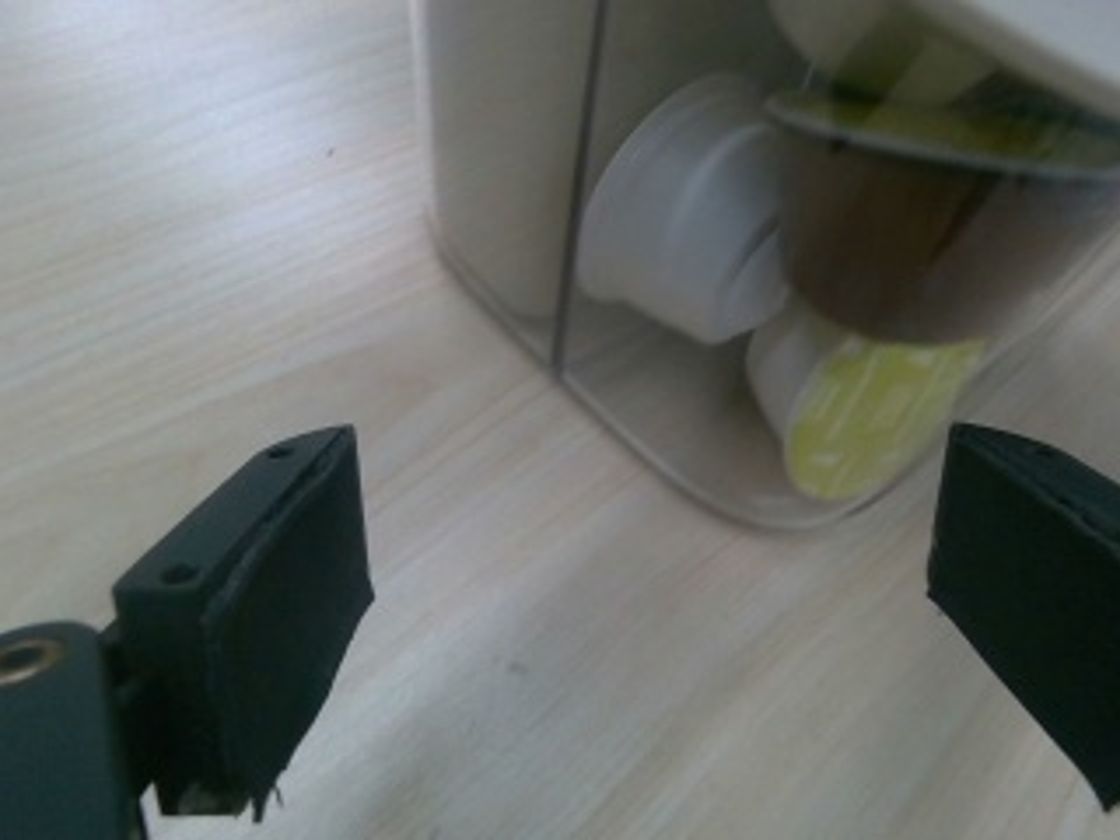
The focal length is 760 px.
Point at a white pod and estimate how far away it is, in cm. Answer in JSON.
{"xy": [691, 229], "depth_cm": 13.8}
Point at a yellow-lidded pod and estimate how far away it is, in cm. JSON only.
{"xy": [862, 372], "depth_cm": 14.8}
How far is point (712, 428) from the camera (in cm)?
18.1
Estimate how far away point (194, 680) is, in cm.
6.5
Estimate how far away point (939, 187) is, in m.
0.10
